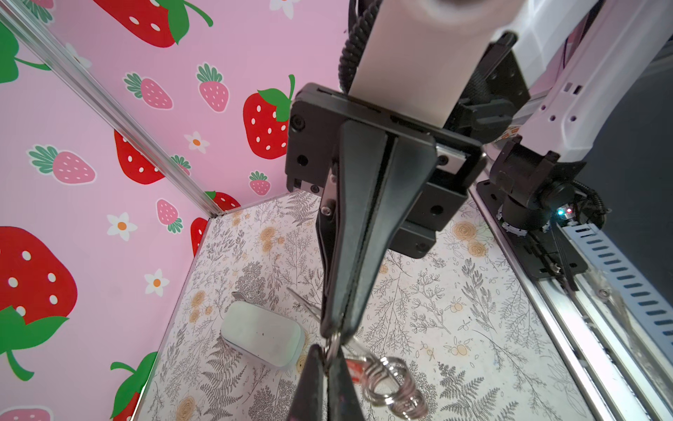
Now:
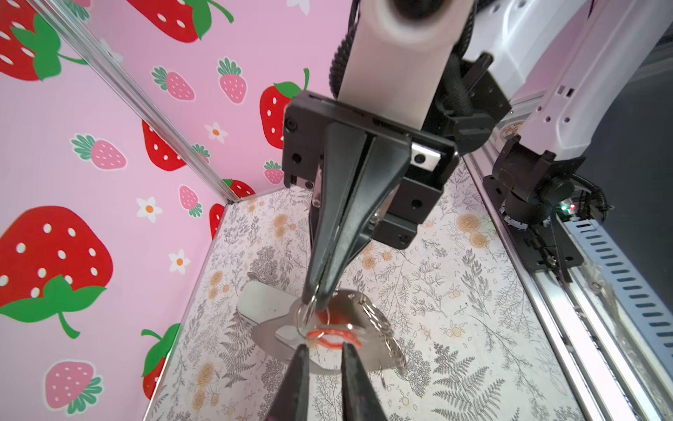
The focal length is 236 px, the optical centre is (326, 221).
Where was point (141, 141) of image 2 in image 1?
[113, 153]
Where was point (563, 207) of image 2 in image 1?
[559, 212]
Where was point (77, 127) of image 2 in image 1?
[38, 138]
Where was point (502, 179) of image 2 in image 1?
[499, 183]
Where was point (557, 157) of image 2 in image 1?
[561, 158]
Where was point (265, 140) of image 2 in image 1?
[249, 150]
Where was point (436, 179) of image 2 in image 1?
[459, 183]
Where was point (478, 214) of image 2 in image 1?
[474, 222]
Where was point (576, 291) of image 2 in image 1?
[583, 300]
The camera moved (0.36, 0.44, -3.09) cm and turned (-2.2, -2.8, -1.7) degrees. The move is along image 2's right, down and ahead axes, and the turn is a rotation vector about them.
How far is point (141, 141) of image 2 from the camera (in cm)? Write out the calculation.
In image 1: (113, 153)
Lens distortion: small
Corrected for the turn = (113, 153) rotated by (2.2, 2.8, 1.7) degrees = (133, 140)
Shift in x = 133 − 141 = -8 px, too small to triangulate
Depth by eye ≈ 60.9 cm
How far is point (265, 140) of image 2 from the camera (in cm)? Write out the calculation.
In image 1: (249, 150)
Lens distortion: small
Corrected for the turn = (249, 150) rotated by (2.2, 2.8, 1.7) degrees = (263, 139)
Shift in x = 263 − 265 = -2 px, too small to triangulate
Depth by eye ≈ 68.9 cm
